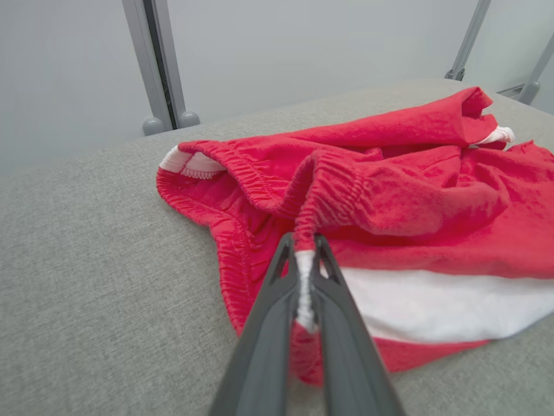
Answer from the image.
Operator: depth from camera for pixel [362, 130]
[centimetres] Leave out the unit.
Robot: 20.0
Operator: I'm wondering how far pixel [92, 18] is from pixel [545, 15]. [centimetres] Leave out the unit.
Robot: 145.9
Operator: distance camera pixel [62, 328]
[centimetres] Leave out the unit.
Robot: 13.7
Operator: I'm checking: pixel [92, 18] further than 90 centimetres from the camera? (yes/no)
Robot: no
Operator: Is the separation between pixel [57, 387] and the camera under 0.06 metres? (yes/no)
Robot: no
